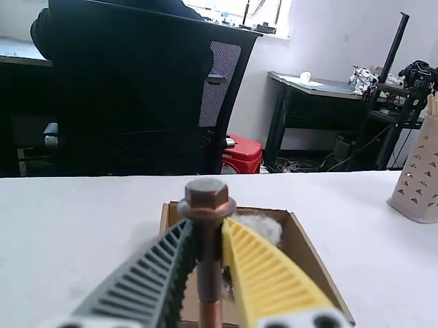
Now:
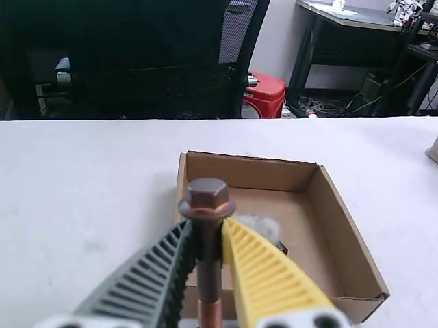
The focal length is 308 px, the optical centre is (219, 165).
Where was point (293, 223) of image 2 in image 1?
hidden
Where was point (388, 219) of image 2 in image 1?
[355, 260]
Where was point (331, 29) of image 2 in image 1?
[300, 98]
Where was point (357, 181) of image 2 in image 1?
[326, 227]
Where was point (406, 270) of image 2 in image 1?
[374, 306]
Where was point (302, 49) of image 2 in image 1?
[275, 115]
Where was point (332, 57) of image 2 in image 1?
[303, 121]
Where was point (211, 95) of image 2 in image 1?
[192, 155]
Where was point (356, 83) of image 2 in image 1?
[328, 144]
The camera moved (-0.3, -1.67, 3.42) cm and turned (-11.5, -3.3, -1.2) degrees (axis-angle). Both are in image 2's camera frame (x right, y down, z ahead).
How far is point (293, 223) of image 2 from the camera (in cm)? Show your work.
In image 1: hidden, so can't triangulate
Depth by eye: about 32.0 cm
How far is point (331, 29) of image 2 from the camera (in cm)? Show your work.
In image 1: (300, 98)
Lens distortion: small
Corrected for the turn = (300, 98) rotated by (11.5, 3.3, 1.2) degrees = (328, 30)
Parallax in x = 328 - 331 = -3 px, too small to triangulate
Depth by eye: about 179.5 cm
